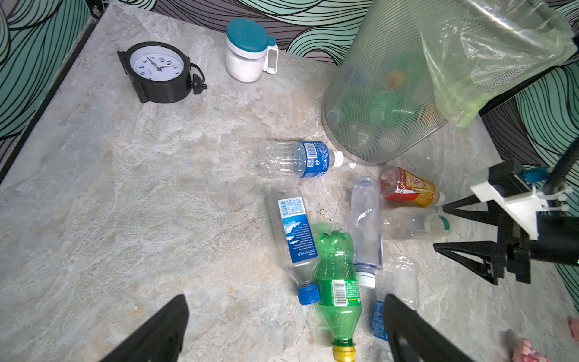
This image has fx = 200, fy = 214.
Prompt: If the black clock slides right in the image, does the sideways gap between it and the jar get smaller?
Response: Yes.

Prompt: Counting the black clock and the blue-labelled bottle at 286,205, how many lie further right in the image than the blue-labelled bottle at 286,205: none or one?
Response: None.

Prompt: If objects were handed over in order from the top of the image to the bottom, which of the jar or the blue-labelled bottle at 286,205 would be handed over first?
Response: The jar.

